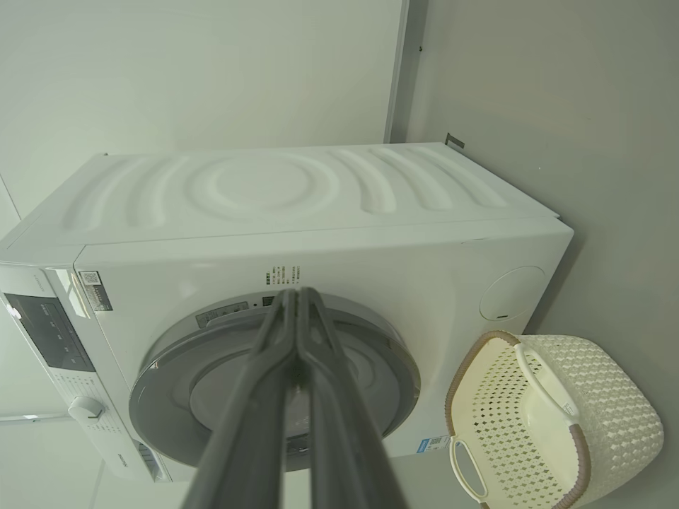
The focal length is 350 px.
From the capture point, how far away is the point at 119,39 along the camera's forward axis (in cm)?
72.4

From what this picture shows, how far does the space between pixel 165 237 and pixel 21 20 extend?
0.72 m

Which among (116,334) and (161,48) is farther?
(161,48)

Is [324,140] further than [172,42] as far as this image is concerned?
Yes

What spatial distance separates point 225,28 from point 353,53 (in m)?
0.32

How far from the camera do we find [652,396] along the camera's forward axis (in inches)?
16.83

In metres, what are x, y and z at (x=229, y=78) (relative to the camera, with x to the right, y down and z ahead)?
(-0.274, -0.439, 0.847)

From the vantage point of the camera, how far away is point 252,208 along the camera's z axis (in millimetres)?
464

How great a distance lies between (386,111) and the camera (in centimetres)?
93.8

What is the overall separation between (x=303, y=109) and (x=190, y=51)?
0.31 meters

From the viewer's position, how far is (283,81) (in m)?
0.89

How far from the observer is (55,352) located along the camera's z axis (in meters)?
0.41

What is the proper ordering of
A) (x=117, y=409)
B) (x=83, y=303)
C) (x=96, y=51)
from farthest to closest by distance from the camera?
(x=96, y=51) > (x=117, y=409) > (x=83, y=303)

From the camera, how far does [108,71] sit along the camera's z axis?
0.74 metres

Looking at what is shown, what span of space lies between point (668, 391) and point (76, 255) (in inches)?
26.64

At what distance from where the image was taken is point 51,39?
2.240 feet

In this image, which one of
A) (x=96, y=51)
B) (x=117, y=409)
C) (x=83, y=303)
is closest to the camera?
(x=83, y=303)

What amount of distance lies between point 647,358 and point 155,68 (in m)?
1.02

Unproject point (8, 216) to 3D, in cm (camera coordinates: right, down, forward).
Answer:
(-87.4, -10.1, 82.2)

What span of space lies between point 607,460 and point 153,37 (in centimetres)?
105.1

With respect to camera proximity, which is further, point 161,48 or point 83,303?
point 161,48

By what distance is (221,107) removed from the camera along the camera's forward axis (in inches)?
34.08

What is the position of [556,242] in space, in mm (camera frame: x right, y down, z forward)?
(267, -15, 462)
